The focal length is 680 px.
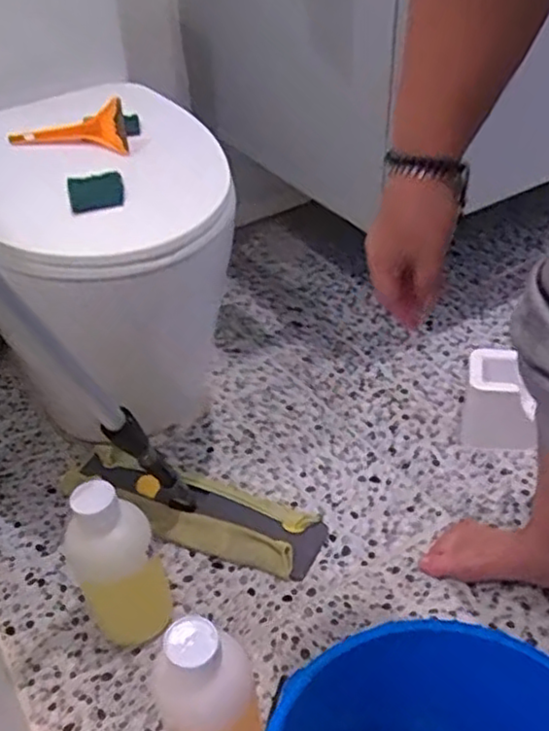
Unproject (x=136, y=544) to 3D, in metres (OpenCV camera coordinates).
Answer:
(-0.148, 0.193, 0.718)

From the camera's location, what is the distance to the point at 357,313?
4.179ft

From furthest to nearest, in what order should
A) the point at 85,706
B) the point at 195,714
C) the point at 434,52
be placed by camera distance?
the point at 85,706, the point at 195,714, the point at 434,52

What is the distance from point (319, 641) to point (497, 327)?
679mm

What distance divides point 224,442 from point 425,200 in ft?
2.09

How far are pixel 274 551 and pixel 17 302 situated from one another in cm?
46.4

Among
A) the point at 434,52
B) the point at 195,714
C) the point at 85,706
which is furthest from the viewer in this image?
the point at 85,706

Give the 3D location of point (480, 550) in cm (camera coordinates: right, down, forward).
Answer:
(25.4, 22.9, 84.1)

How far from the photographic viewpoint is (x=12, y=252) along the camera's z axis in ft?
2.01

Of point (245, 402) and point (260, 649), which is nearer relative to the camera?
point (260, 649)

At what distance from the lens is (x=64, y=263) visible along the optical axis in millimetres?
669

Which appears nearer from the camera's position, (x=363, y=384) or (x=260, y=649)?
(x=260, y=649)

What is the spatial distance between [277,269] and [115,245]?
0.39 meters

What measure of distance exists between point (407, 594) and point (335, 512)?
0.514 feet

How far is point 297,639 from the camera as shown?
2.595 ft

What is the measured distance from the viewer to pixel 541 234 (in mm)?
1465

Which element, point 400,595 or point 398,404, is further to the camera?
point 398,404

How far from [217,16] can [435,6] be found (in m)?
0.89

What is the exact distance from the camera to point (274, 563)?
0.88 m

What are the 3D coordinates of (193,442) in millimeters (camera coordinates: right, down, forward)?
(-126, 121, 1054)

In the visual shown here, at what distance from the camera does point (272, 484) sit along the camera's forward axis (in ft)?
3.26

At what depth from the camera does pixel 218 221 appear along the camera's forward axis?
0.74m

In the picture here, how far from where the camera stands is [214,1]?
1.20 metres
